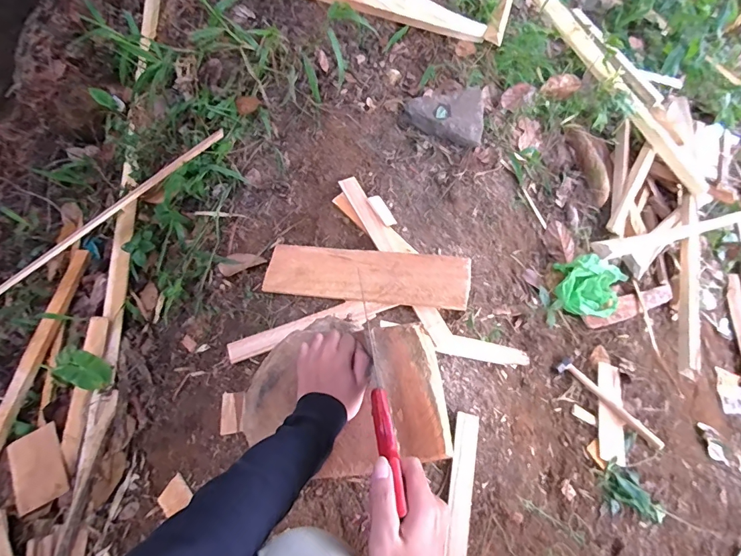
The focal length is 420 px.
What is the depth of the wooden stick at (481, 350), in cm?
80.6
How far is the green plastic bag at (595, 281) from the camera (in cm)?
95.2
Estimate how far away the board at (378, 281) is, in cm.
81.1
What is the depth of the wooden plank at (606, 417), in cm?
87.6
